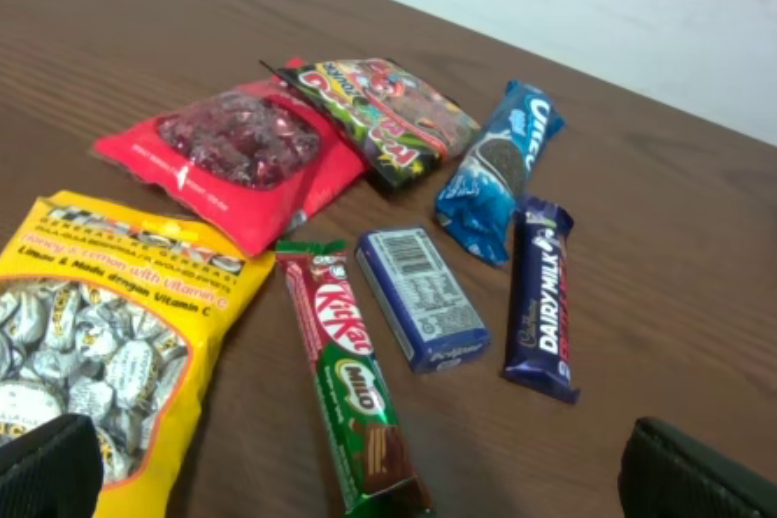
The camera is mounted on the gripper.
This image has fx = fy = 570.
Operator: If you stood beside the camera facing the same way as the lens, which side is the yellow bag at (57,350) on, right or left?
Robot: left
Operator: If the camera pans left, does the yellow bag at (57,350) leave the frame earlier or later than whatever is at the centre right now?
Robot: later
Operator: The red bag at (232,146) would linger in the frame longest under a pan in which direction, right or left?
Robot: left
Operator: Hit the red bag at (232,146) from its right side, as seen in the image: would it move toward the picture's middle?
Robot: no
